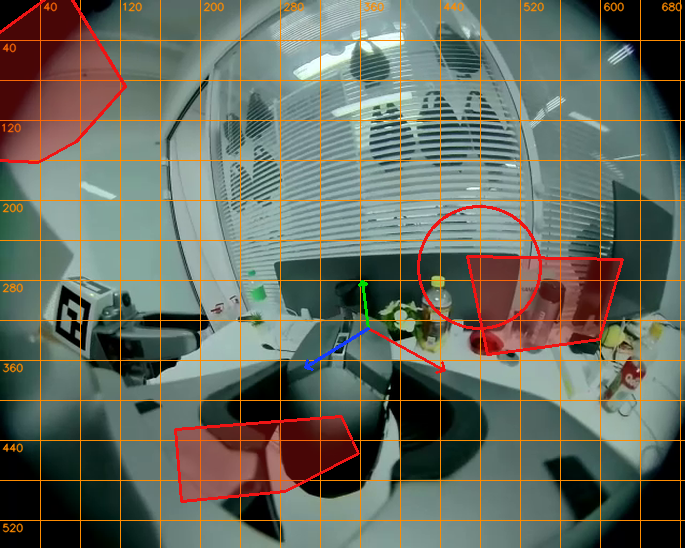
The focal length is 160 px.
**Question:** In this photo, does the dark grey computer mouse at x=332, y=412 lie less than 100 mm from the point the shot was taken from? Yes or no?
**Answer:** yes

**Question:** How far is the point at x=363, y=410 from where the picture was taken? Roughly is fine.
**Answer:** It's 66 mm away.

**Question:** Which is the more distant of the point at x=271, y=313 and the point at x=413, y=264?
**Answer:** The point at x=271, y=313, it's more distant.

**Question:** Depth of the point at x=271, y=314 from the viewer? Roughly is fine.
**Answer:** Estimated at 725 mm.

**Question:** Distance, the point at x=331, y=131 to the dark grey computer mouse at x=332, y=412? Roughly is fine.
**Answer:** approx 671 mm

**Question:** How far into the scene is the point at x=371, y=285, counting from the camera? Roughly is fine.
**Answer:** 476 mm from the camera.

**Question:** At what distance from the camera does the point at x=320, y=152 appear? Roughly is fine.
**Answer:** Roughly 470 mm.

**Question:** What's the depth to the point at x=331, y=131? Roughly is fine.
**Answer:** I'd estimate 433 mm.

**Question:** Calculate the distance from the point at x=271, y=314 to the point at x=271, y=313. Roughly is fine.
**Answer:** About 13 mm.

